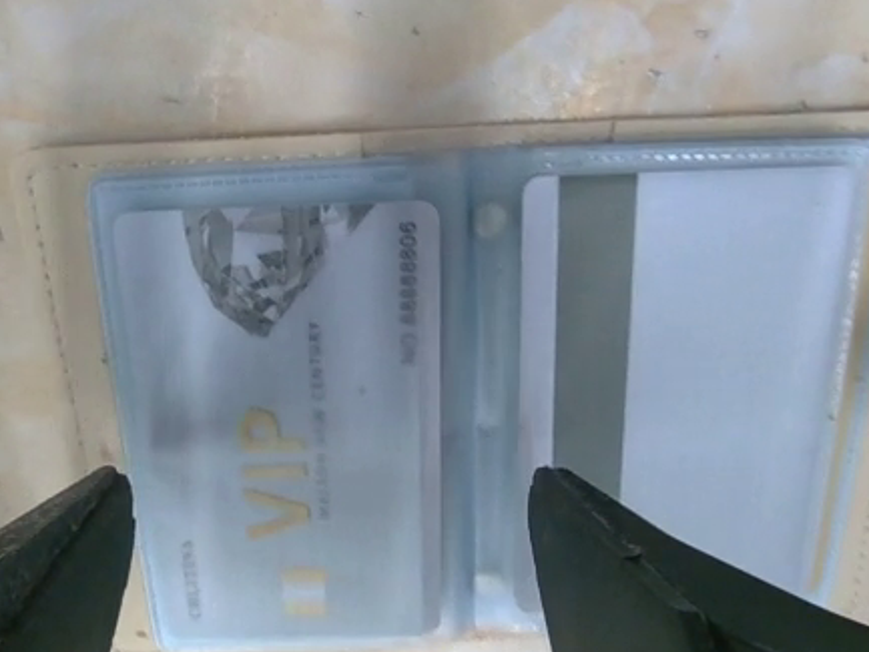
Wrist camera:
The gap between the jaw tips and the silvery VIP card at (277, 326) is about 2.9 centimeters.
